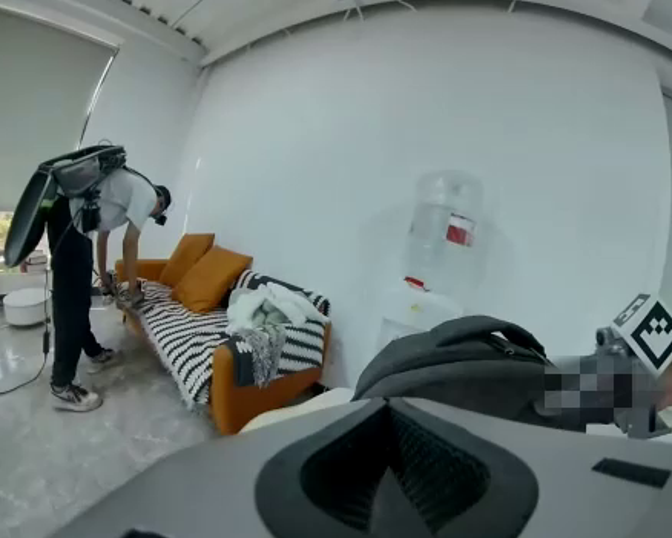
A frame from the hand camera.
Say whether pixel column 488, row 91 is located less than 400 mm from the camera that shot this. No
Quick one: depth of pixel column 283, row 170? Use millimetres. 1466 mm
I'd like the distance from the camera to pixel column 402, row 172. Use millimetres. 1079 mm
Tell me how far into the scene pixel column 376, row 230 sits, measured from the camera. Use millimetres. 1143 mm
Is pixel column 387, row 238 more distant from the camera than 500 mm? Yes
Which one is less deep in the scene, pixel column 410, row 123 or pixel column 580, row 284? Pixel column 580, row 284
